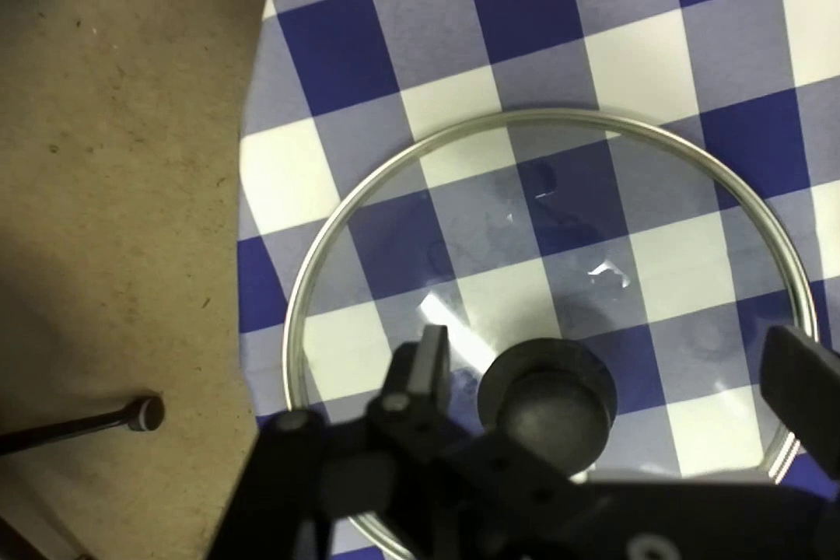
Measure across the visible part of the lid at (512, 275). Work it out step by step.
Real size: about 23.4 cm
Endpoints: (316, 238), (815, 333)
Size in the image = sqrt((815 - 316)^2 + (333 - 238)^2) = 508 px
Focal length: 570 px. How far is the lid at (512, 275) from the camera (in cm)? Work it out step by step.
Depth = focal length * real size / size in the image = 570 * 23.4 / 508 = 26.3 cm
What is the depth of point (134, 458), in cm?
122.5
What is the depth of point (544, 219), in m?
0.258
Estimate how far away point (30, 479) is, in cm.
123.8
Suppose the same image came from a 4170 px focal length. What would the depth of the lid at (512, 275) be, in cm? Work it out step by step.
Depth = focal length * real size / size in the image = 4170 * 23.4 / 508 = 192.1 cm
